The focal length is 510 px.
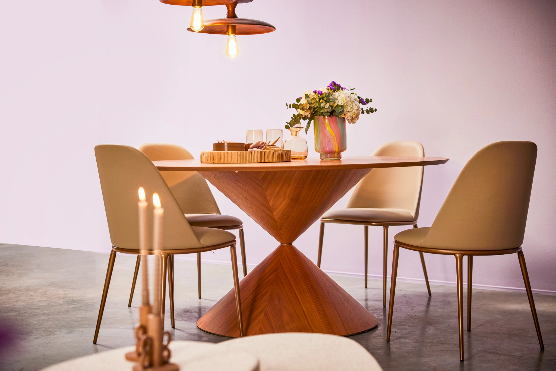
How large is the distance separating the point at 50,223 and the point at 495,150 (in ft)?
14.9

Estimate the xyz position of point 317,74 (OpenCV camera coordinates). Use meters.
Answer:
(0.31, -0.87, 4.01)

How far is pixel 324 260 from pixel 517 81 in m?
1.89

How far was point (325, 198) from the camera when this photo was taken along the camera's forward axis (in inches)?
99.8

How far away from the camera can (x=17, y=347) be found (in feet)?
7.95

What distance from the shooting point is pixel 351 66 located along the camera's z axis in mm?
3883

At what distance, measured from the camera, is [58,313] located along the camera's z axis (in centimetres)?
296

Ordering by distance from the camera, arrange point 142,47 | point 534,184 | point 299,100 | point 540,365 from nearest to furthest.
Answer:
1. point 540,365
2. point 299,100
3. point 534,184
4. point 142,47

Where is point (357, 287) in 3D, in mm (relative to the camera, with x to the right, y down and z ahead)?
(559, 714, 3594)

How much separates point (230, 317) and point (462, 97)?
2.18 meters

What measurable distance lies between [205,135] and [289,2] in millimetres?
1313

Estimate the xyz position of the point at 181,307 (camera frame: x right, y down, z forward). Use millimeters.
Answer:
(-586, 740, 3125)

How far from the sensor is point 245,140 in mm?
4312

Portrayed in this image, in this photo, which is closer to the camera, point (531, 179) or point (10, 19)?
point (531, 179)

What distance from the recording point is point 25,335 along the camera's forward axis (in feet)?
8.51

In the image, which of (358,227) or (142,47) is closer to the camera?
(358,227)

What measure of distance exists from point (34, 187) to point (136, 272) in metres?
2.80

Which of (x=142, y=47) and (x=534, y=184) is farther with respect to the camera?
(x=142, y=47)

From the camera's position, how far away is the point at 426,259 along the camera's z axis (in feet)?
12.2

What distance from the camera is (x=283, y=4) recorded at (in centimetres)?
410

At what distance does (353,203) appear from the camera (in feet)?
11.2

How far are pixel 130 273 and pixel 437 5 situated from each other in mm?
3037

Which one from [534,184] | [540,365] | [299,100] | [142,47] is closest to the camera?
[540,365]
